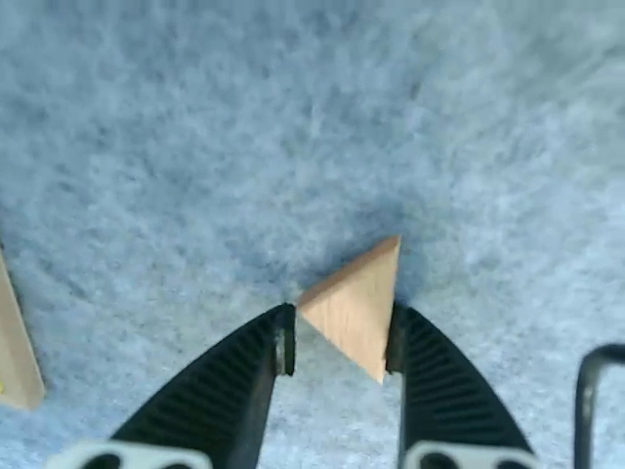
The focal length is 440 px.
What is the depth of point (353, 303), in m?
0.10
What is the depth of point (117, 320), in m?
0.14
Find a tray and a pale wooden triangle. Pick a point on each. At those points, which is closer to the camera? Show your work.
Tray: at (15, 366), depth ≈ 15.0 cm
Pale wooden triangle: at (354, 298), depth ≈ 10.4 cm
Comparison: 10.4 < 15.0
Closer to the camera: pale wooden triangle
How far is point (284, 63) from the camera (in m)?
0.08
